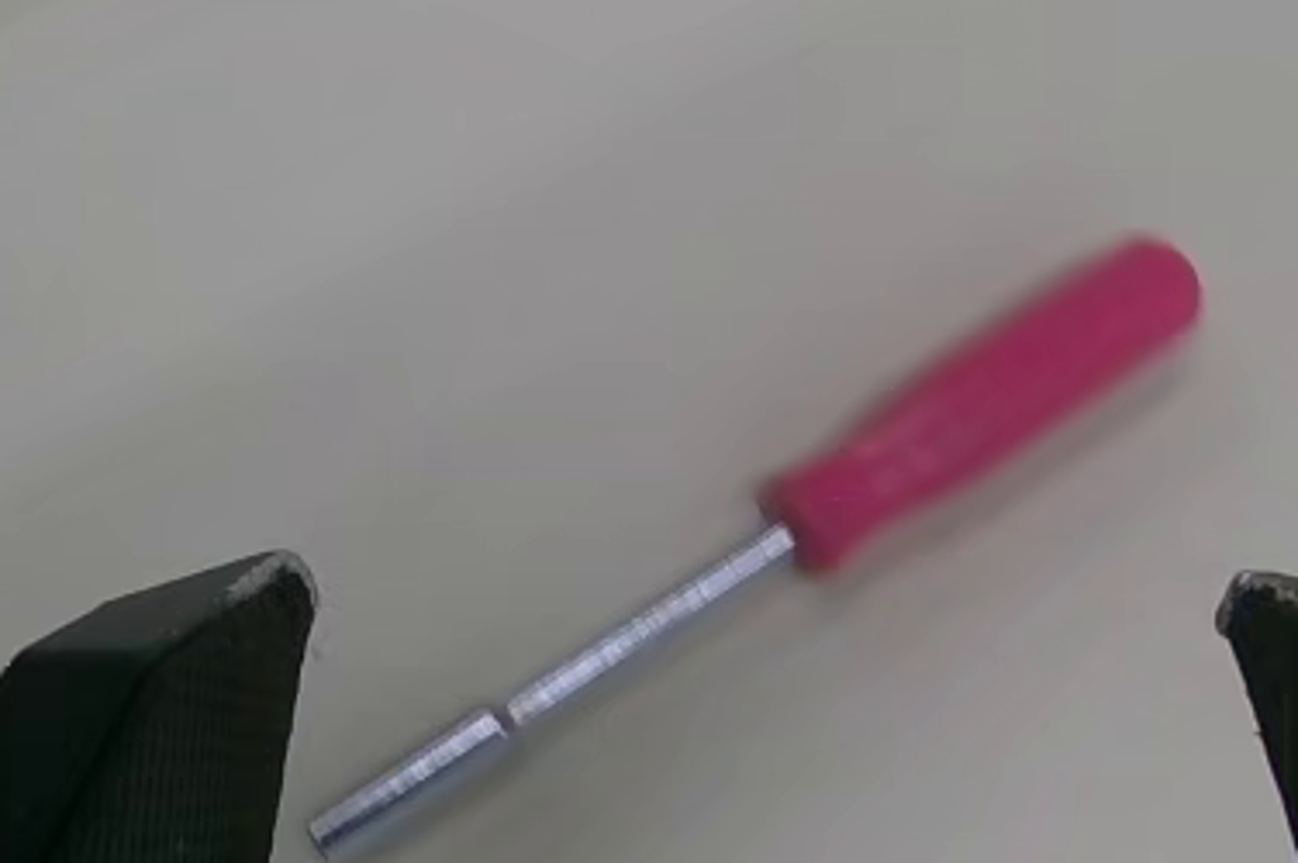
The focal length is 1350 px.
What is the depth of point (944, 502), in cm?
22.9
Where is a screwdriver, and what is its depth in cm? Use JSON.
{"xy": [1030, 371], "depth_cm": 22.0}
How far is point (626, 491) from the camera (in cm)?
22.2
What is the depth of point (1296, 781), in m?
0.094
